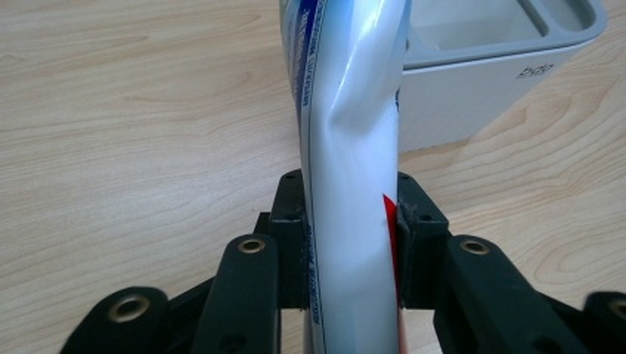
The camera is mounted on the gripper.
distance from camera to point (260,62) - 10.7 in
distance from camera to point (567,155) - 10.7 in
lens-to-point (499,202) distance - 9.8 in
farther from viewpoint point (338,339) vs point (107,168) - point (107,168)
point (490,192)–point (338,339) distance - 8.8 in
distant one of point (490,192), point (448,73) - point (490,192)
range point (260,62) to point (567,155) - 10.8 in
